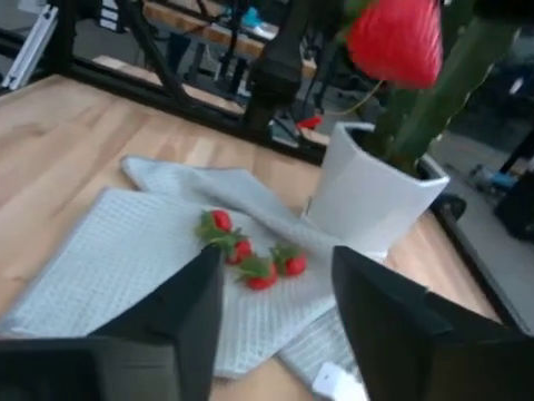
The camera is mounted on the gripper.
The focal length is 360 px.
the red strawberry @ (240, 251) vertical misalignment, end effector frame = Down by 121 mm
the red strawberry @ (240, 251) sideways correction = Left by 23 mm
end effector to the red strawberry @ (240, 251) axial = 229 mm
